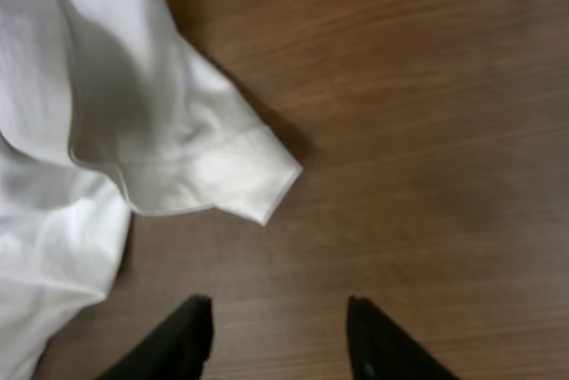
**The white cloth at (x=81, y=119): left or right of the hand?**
left

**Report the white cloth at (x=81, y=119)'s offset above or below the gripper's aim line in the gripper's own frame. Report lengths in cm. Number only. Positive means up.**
3.2

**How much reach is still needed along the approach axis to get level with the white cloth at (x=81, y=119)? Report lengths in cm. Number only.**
6.3

